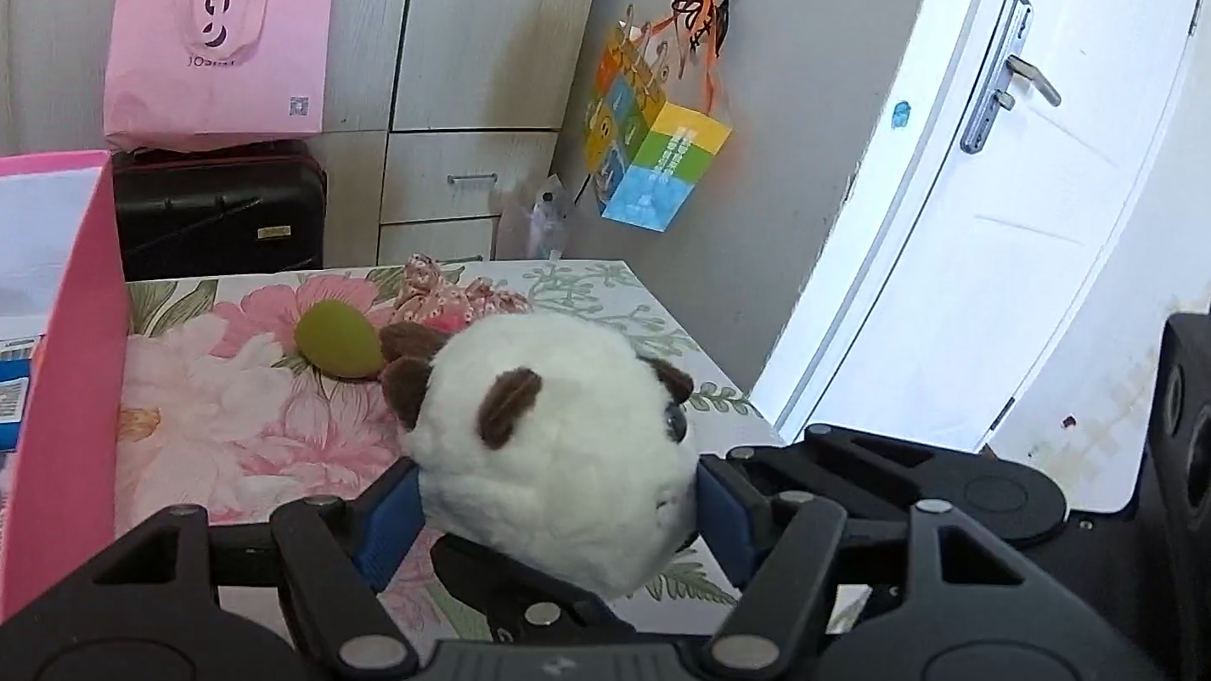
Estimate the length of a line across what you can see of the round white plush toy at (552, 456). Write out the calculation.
Real size ≈ 6.4 cm
Edges: (416, 463), (695, 449)
Size in pixels = √((695 - 416)² + (463 - 449)²) = 279 px
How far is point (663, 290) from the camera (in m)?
0.986
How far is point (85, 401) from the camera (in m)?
0.213
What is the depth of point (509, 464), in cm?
13.3
